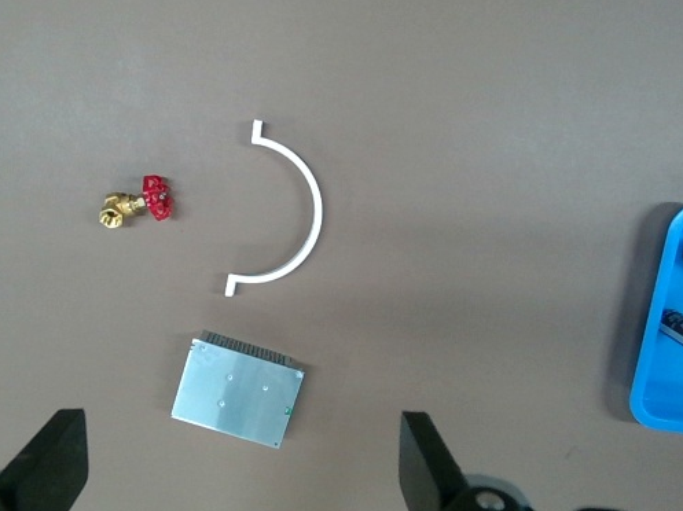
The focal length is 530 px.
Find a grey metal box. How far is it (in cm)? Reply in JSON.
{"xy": [238, 392], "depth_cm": 60.1}
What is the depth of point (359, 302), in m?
0.622
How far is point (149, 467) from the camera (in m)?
0.655
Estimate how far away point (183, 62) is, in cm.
58.8
